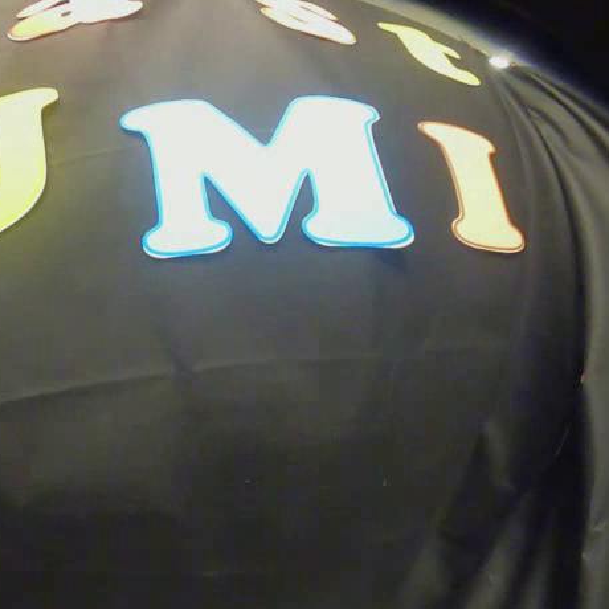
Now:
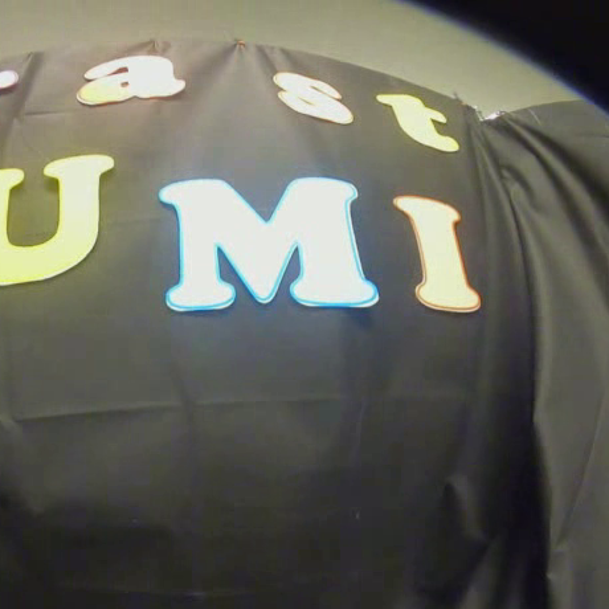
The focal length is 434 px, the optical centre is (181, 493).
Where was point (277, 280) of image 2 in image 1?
[285, 214]
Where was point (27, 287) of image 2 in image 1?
out of view
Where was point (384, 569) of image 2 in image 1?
[408, 533]
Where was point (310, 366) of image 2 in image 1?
[330, 318]
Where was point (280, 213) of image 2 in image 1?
[281, 136]
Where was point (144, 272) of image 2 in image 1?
[112, 214]
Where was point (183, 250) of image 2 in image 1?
[159, 184]
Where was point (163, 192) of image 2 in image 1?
[126, 119]
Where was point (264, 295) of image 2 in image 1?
[269, 234]
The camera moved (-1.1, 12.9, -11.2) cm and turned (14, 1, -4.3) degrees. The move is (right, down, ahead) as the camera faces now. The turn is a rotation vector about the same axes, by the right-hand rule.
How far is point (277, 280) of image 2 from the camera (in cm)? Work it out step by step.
Same point in image 1: (285, 214)
Lens distortion: too large to triangulate
Estimated depth ≈ 65.4 cm
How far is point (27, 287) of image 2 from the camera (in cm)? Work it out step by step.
Same point in image 1: out of view, so can't triangulate
Estimated depth ≈ 66.4 cm
